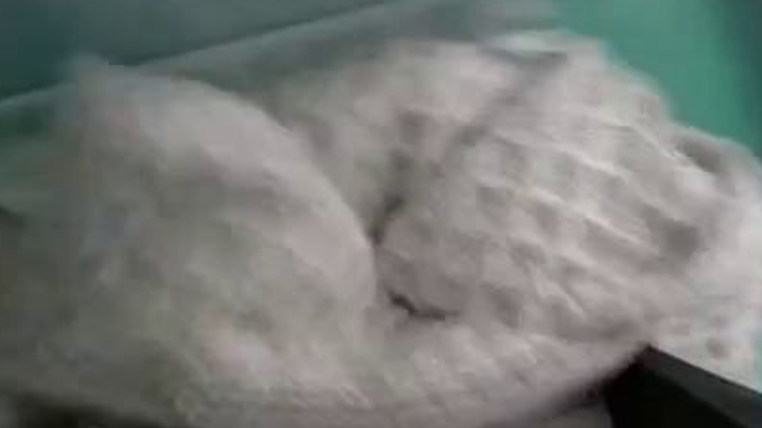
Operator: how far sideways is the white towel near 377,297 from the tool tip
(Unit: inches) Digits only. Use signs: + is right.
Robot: -0.7
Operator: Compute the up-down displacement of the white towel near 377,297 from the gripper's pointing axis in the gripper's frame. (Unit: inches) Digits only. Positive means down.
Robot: -0.8
